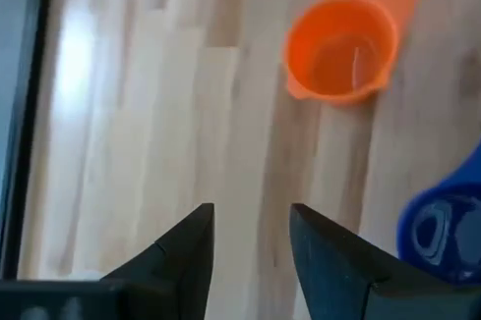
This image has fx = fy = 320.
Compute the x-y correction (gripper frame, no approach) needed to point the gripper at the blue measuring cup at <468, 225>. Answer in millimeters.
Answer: The in-plane displacement from the gripper axis to the blue measuring cup at <468, 225> amounts to 166 mm right and 66 mm down.
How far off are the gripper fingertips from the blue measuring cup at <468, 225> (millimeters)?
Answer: The fingertips are 207 mm from the blue measuring cup at <468, 225>.
